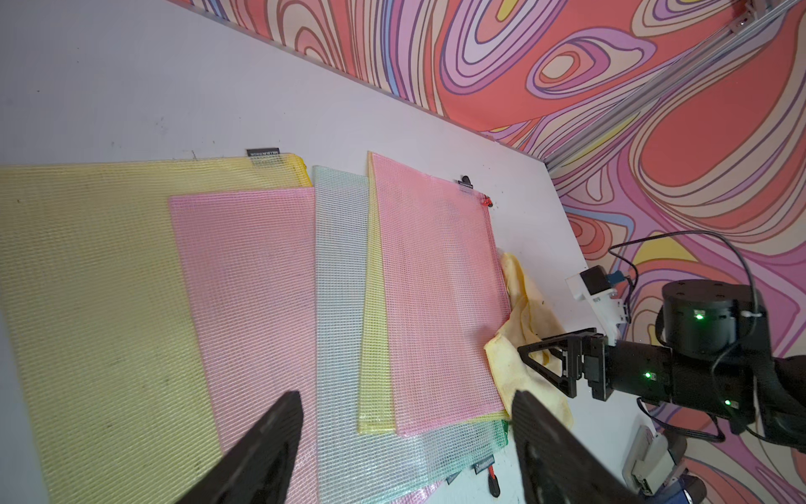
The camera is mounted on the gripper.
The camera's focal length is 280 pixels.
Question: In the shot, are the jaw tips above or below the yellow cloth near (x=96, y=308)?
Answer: below

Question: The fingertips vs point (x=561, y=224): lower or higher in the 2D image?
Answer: lower

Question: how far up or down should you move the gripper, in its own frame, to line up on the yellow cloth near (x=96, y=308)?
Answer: 1.6 inches down

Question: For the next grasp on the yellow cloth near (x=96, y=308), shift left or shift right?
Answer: left

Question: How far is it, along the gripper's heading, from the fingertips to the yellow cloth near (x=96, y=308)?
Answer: 4.0 inches

